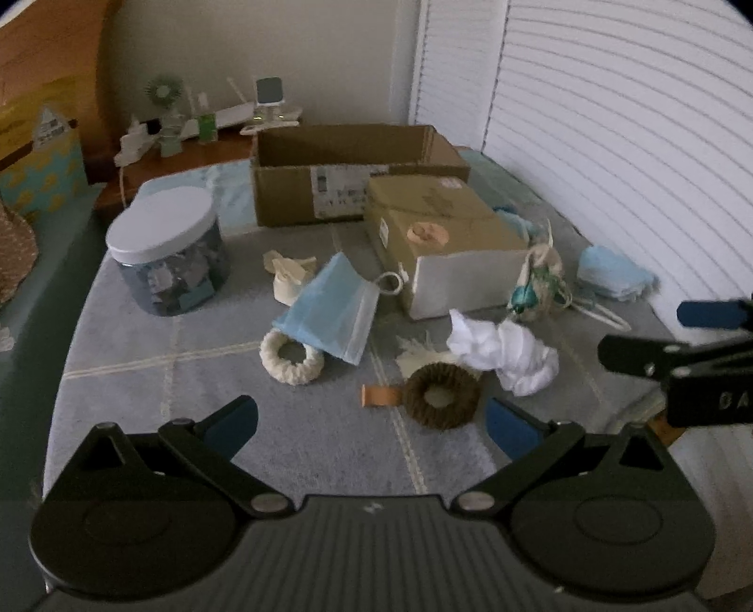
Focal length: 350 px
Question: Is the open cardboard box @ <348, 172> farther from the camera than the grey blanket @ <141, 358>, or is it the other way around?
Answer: The open cardboard box.

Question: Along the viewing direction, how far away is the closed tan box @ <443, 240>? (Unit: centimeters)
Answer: About 23.4cm.

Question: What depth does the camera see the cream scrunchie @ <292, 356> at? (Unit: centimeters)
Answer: About 23.4cm.

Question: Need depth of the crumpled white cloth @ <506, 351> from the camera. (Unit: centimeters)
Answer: About 19.4cm.

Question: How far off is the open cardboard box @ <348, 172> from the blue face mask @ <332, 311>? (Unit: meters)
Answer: About 0.161m.

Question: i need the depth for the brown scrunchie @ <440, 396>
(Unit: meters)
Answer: About 0.215m.

